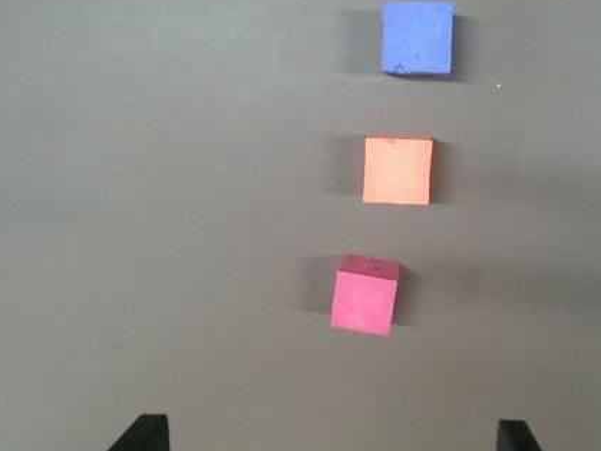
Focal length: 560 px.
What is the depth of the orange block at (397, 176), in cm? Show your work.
True size ≈ 6.0 cm
Edge pixels: (396, 203), (399, 137)
Size in pixels = √((399 - 396)² + (203 - 137)²) = 66 px
Distance from the camera = focal length × true size / size in pixels = 560 × 6.0 / 66 = 50.9 cm
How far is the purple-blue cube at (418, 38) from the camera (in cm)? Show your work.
True size ≈ 6.0 cm
Edge pixels: (418, 2), (418, 73)
Size in pixels = 73 - 2 = 71 px
Distance from the camera = focal length × true size / size in pixels = 560 × 6.0 / 71 = 47.3 cm
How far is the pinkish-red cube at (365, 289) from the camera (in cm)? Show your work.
True size ≈ 7.8 cm
Edge pixels: (358, 331), (371, 257)
Size in pixels = √((371 - 358)² + (331 - 257)²) = 75 px
Distance from the camera = focal length × true size / size in pixels = 560 × 7.8 / 75 = 58.2 cm
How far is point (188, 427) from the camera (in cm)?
67.1
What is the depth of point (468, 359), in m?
0.617
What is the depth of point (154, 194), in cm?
59.9
